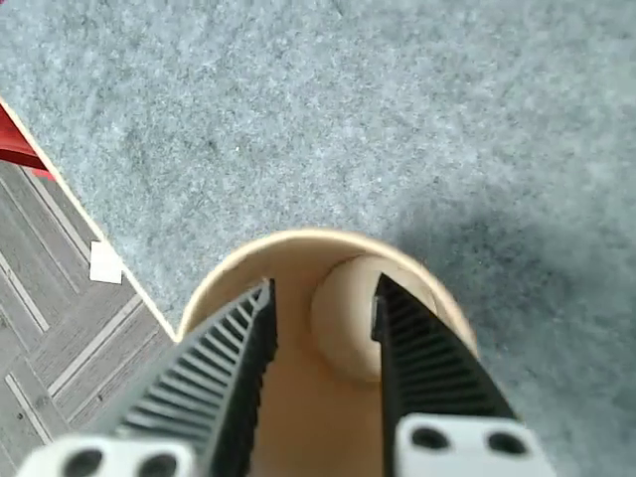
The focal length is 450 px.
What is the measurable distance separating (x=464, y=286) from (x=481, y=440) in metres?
0.096

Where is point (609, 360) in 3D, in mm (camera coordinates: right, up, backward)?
(104, -44, -156)

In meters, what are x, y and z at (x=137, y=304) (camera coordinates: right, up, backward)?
(-0.409, -0.169, -1.083)

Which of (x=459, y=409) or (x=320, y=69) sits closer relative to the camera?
(x=459, y=409)

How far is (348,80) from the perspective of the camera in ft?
0.552

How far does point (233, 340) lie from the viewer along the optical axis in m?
0.102

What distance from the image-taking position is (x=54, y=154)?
0.637 ft

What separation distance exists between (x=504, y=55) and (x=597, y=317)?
0.095m

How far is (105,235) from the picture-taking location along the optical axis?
19.2 cm

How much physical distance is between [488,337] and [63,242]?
1161 mm

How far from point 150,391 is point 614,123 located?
0.158 m

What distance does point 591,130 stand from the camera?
0.491 feet

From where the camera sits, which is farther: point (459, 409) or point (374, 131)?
point (374, 131)

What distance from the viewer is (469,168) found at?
0.525 ft

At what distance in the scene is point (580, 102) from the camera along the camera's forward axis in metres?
0.150

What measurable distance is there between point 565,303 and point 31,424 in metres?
1.397

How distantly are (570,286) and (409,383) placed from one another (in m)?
0.097

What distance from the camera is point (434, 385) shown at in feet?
0.290

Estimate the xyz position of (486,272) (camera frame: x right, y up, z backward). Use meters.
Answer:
(0.063, -0.014, -0.162)

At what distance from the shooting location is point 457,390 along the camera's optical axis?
87 mm
